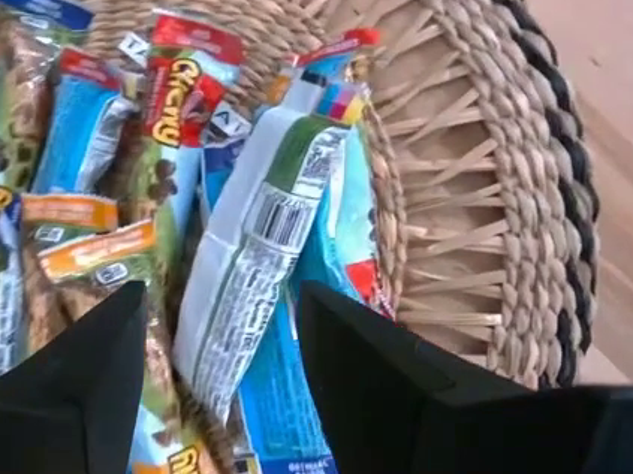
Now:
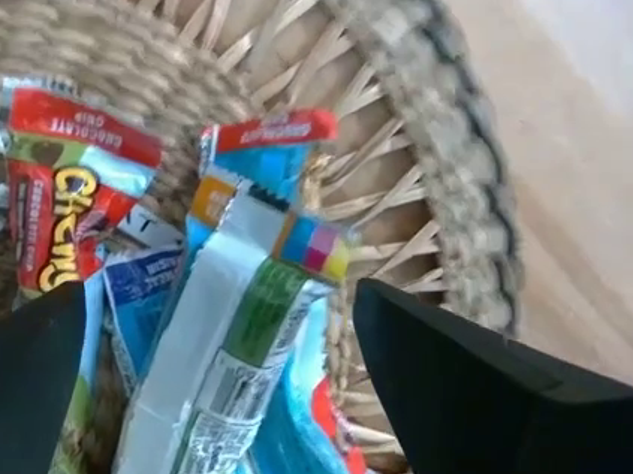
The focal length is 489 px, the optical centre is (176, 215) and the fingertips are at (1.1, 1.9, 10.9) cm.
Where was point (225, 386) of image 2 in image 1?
[264, 210]
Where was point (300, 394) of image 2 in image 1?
[334, 249]
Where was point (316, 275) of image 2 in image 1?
[338, 123]
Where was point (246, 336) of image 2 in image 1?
[281, 166]
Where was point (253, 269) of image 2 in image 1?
[293, 121]
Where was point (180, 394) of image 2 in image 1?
[234, 221]
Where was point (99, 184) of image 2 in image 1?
[201, 72]
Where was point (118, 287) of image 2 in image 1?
[209, 162]
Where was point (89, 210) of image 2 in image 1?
[192, 90]
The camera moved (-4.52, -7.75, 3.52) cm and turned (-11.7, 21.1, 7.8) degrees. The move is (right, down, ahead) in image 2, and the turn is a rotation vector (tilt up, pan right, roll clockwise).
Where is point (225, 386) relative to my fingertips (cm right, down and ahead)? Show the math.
Match in image 1: (264, 210)
Lens distortion: small
Without the rotation = (264, 210) rotated by (11.7, -21.1, -7.8) degrees = (73, 108)
Disparity in y = 108 − 386 = -278 px
Pixels from centre = 108 − 215 = -107 px
Depth = (focal length × move down − pixels from centre × move ahead) ÷ disparity = (489 × (-7.75) − (-107) × 3.52) ÷ (-278) = (-3789.75 − (-376.64)) ÷ (-278) = -3413.11 ÷ (-278) = 12.3 cm
Right of the camera = (x − centre x) × depth ÷ focal length = (225 − 176) × 12.3 ÷ 489 = 1.2 cm
Down from the camera = (y − centre y) × depth ÷ focal length = (386 − 215) × 12.3 ÷ 489 = 4.3 cm
Offset = (right, down, depth) − fingertips = (1.2, 4.3, 12.3) − (1.1, 1.9, 10.9) = (0.1, 2.4, 1.4) cm
Would the fingertips close on that exact spot? no
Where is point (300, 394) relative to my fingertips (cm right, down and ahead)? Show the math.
Match in image 1: (334, 249)
Lens distortion: small
Without the rotation = (334, 249) rotated by (11.7, -21.1, -7.8) degrees = (145, 140)
Disparity in y = 140 − 394 = -254 px
Pixels from centre = 140 − 215 = -75 px
Depth = (focal length × move down − pixels from centre × move ahead) ÷ disparity = (489 × (-7.75) − (-75) × 3.52) ÷ (-254) = (-3789.75 − (-264)) ÷ (-254) = -3525.75 ÷ (-254) = 13.9 cm
Right of the camera = (x − centre x) × depth ÷ focal length = (300 − 176) × 13.9 ÷ 489 = 3.5 cm
Down from the camera = (y − centre y) × depth ÷ focal length = (394 − 215) × 13.9 ÷ 489 = 5.1 cm
Offset = (right, down, depth) − fingertips = (3.5, 5.1, 13.9) − (1.1, 1.9, 10.9) = (2.4, 3.2, 3.0) cm
Would the fingertips close on that exact spot? no
